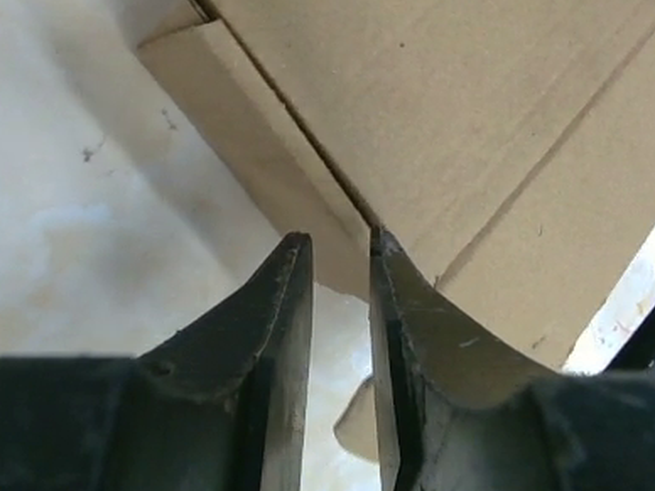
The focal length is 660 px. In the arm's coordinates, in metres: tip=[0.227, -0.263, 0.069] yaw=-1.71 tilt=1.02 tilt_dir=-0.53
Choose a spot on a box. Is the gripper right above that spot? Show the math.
Box: pixel (478, 53)
Where the gripper would land: (242, 233)
Error right in the image ≈ 0.041 m
Error up in the image ≈ 0.048 m
Image right, in the arm's axes = (cos(yaw), sin(yaw)) = (cos(-1.71), sin(-1.71)) = (-0.139, -0.990)
Image up, in the arm's axes = (-sin(yaw), cos(yaw)) = (0.990, -0.139)
Move = error right × image right + error up × image up = 0.041 × (-0.139, -0.990) + 0.048 × (0.990, -0.139) = (0.042, -0.047) m
Target = tip + move = (0.227, -0.263) + (0.042, -0.047) = (0.269, -0.310) m
Length of the move = √(0.042² + (-0.047)²) = 0.063 m
Lined up (within 0.02 m)? 0.063 ≥ 0.02, so no
